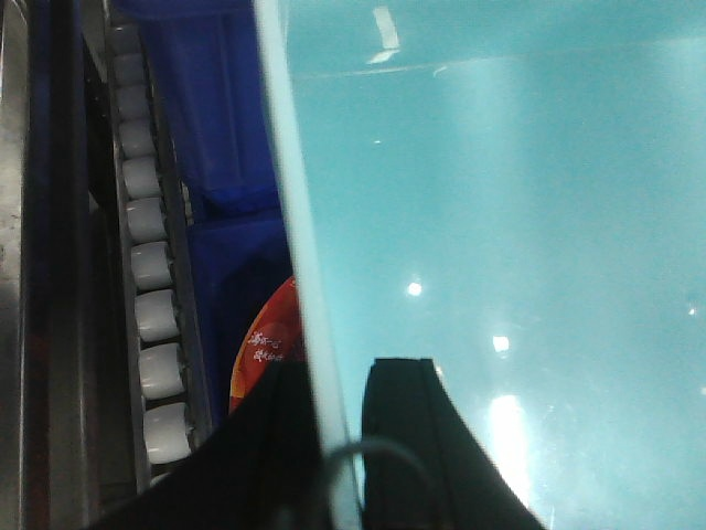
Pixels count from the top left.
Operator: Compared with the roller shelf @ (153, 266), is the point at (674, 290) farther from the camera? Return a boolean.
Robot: false
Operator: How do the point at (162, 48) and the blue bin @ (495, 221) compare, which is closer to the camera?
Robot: the blue bin @ (495, 221)
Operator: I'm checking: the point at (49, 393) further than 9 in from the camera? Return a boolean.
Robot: true
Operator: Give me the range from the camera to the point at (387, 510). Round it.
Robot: 0.07 m
